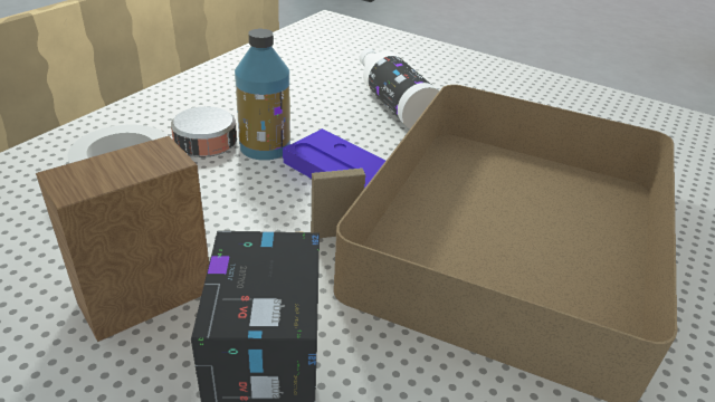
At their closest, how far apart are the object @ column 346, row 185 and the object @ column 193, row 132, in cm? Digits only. 19.8
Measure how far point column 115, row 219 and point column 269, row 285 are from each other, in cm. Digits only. 17.9
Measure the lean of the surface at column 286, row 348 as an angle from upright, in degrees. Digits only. 0
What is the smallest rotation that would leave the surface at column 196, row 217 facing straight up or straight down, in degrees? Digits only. 90
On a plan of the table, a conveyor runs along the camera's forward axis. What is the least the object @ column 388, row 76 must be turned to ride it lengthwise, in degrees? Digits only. 26
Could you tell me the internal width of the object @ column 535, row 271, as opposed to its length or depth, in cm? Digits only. 29.3
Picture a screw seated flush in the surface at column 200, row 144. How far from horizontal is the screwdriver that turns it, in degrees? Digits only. 1
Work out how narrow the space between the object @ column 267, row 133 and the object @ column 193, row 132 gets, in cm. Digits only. 0.5
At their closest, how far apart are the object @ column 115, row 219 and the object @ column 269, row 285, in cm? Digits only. 10.2
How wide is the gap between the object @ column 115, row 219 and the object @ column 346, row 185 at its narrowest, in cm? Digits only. 12.7
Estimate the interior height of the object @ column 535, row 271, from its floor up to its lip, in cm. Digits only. 7.9
